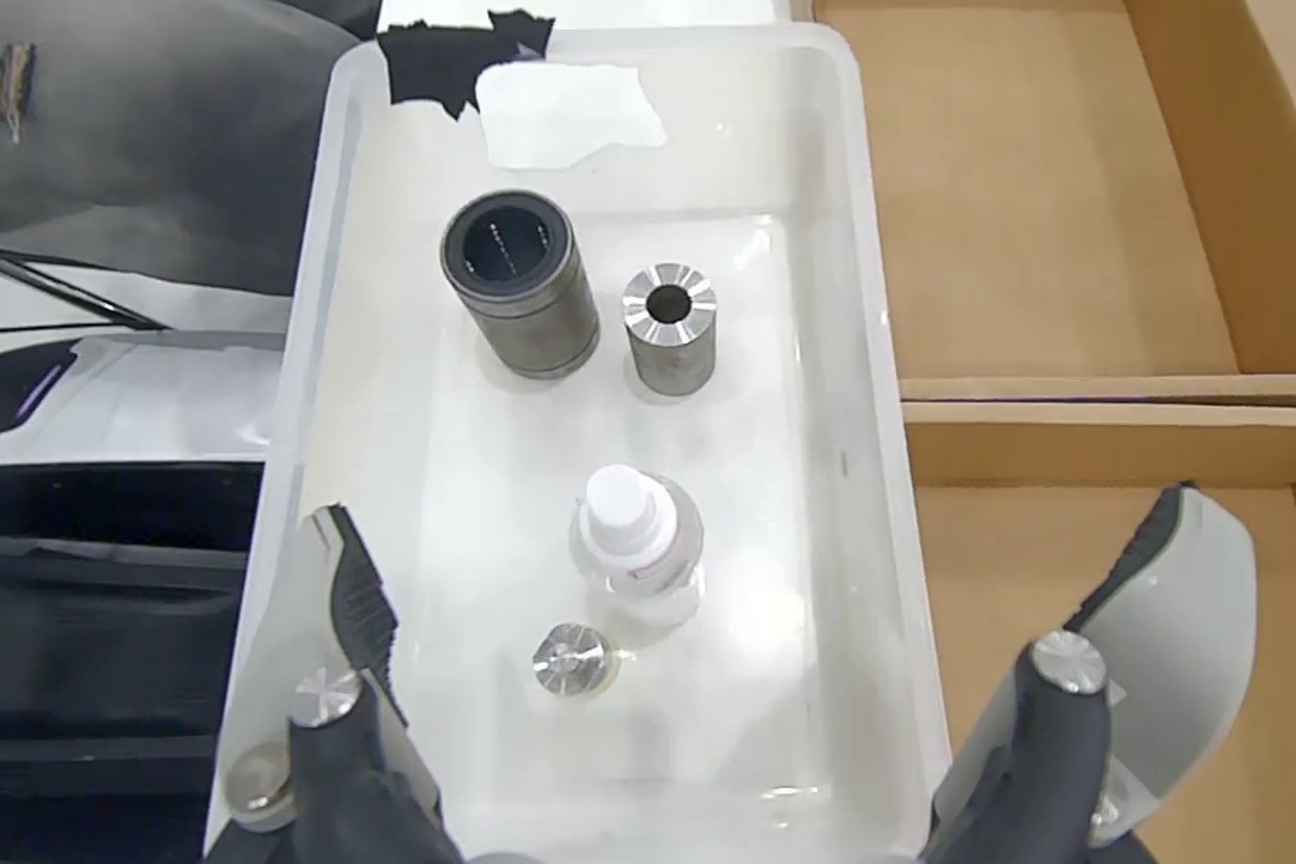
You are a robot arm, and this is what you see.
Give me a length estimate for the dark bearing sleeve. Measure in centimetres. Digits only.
7.9
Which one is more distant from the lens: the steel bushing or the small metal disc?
steel bushing
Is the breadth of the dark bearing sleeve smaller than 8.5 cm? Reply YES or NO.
YES
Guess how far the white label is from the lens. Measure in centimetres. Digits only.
28.0
